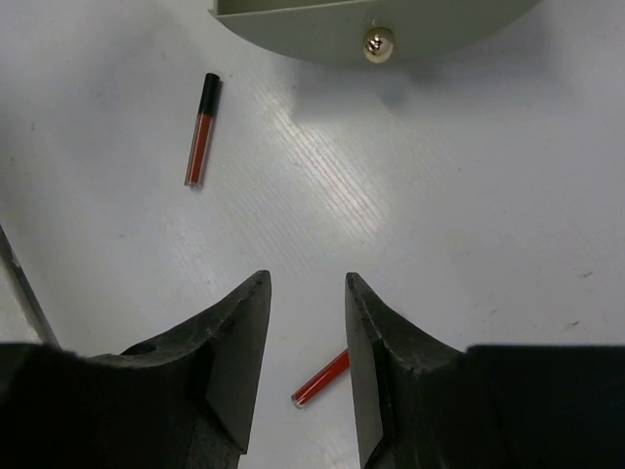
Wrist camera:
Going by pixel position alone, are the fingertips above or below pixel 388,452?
In the photo, the fingertips are above pixel 388,452.
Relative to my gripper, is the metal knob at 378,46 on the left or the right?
Hmm, right.
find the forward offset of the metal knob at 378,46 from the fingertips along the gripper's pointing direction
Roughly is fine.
It's 18 centimeters.
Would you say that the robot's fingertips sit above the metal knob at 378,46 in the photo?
No.
